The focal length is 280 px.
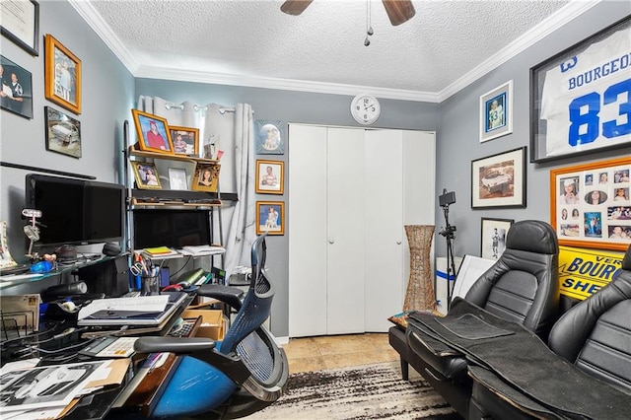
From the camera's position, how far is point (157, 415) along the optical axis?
0.95m

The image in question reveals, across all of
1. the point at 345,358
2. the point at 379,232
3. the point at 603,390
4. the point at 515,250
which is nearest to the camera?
the point at 603,390

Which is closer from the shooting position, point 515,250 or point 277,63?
point 515,250

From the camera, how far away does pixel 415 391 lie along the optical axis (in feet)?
6.64

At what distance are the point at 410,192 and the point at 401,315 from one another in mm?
1364

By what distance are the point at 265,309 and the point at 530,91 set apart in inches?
96.0

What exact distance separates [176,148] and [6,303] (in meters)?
1.69

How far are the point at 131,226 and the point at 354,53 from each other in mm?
2369

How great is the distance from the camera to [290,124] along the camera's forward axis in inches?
115

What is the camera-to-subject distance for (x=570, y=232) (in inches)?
72.8

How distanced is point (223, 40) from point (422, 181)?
2378 millimetres

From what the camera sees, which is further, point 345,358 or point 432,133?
point 432,133

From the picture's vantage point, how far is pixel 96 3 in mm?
1828

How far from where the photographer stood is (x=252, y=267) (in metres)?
1.06

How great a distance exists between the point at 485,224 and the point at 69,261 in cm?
297

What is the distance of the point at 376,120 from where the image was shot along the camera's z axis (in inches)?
123

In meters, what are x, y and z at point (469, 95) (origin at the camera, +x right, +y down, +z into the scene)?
(1.53, -1.14, 2.79)

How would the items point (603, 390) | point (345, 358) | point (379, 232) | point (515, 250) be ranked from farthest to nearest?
point (379, 232), point (345, 358), point (515, 250), point (603, 390)

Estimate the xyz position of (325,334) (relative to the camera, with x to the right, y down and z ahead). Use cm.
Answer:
(11, 133, 299)

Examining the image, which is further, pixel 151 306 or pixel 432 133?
pixel 432 133

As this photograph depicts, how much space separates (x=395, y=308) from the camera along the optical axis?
3064mm

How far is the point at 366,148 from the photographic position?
3.06 m

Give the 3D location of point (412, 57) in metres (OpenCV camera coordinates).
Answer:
(0.85, -1.34, 2.46)
